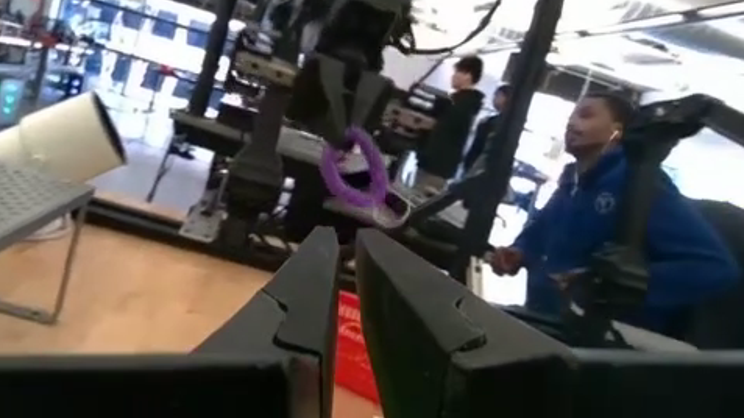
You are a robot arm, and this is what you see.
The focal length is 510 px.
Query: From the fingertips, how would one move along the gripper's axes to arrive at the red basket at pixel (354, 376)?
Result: Approximately 1.6 in to the right, 12.7 in down and 11.9 in forward.
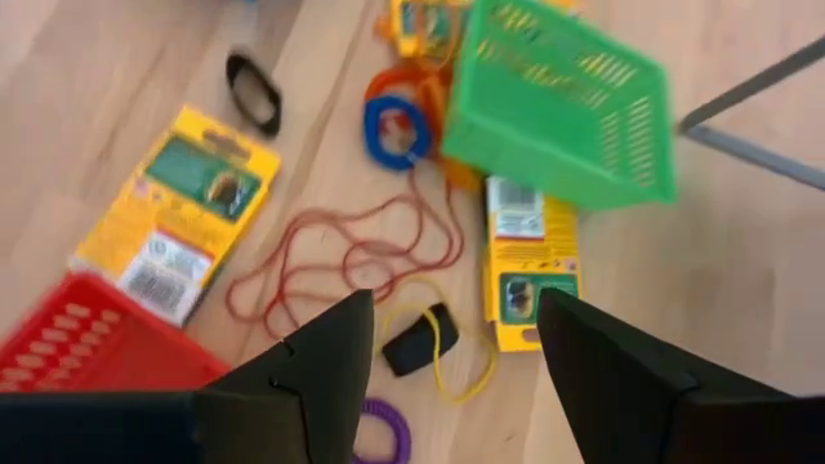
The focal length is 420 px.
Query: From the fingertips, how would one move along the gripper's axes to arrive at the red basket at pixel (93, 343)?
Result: Approximately 7.3 in to the left, 3.1 in down and 3.6 in forward.
